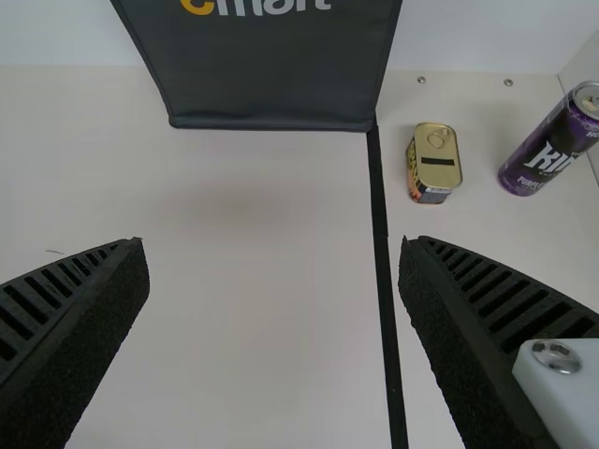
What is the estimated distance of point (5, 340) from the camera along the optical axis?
0.069 meters

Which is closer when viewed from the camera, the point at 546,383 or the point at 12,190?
the point at 546,383

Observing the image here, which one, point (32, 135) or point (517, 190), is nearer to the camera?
point (517, 190)

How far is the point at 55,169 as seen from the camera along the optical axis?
51.0 centimetres

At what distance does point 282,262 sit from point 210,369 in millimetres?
147

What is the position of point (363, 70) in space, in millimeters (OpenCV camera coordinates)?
(78, -189, 450)

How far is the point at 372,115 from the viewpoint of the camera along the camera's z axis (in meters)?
0.524

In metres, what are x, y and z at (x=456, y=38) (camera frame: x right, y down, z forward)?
(0.237, -0.282, 0.554)

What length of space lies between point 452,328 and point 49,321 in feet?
0.276

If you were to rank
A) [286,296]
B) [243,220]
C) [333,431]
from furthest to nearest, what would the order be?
[243,220], [286,296], [333,431]

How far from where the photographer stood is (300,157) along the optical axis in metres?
0.524

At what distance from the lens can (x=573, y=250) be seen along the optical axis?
0.473 metres

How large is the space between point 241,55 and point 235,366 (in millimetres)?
357

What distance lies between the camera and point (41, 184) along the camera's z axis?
50.0cm

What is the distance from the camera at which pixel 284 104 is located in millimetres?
504

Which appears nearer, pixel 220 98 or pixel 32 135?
pixel 220 98

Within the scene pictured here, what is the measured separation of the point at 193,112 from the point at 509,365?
0.528 m

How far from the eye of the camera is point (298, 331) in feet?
1.387

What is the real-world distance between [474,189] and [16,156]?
648 millimetres

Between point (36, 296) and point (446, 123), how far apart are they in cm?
57.9

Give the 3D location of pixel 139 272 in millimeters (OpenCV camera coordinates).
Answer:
(-47, 14, 108)

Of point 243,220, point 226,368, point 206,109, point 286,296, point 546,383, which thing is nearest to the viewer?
point 546,383

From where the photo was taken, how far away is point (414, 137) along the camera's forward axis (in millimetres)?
488
